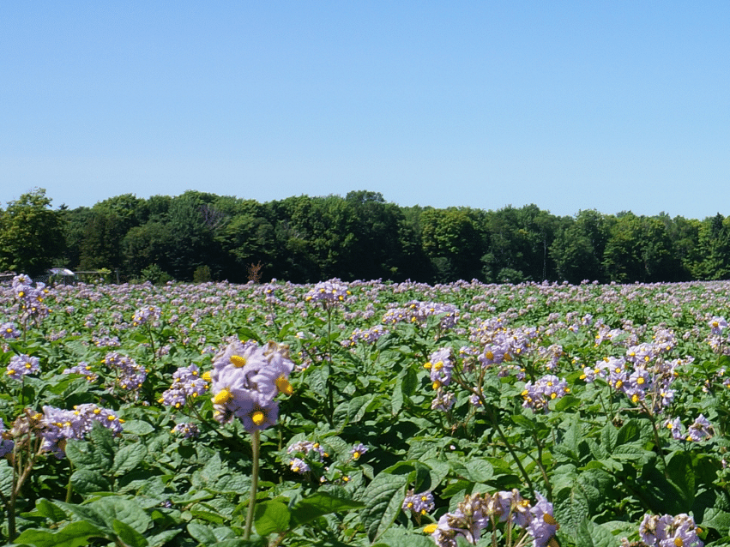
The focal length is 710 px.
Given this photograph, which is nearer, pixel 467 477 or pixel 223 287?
pixel 467 477

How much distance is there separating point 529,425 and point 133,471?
1344 mm

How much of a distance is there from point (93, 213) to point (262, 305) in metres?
73.6

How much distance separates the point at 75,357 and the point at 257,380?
385 centimetres

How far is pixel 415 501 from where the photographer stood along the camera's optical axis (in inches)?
94.6

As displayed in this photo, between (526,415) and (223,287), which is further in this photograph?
(223,287)

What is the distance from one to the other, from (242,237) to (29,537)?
66133 millimetres

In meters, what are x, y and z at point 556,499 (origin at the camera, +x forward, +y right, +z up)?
(2.14, 0.58, -0.69)

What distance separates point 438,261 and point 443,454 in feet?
239

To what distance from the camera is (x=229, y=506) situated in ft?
7.12

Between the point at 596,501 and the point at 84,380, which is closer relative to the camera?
the point at 596,501

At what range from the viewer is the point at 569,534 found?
1.91 metres

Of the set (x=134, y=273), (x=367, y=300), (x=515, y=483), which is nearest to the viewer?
(x=515, y=483)

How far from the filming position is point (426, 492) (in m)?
2.40

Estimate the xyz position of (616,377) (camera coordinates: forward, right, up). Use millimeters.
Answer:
(3132, 1123, -466)

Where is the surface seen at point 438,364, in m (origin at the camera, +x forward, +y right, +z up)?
(3.11, 0.32, -0.40)

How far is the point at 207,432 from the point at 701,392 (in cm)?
267

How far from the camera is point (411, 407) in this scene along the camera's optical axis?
3.58m

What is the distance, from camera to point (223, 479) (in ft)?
7.73

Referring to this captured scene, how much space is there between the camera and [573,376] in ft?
13.3

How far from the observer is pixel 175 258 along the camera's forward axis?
210ft

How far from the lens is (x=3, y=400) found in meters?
3.30

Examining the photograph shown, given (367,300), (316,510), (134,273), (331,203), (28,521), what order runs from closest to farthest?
(316,510), (28,521), (367,300), (134,273), (331,203)
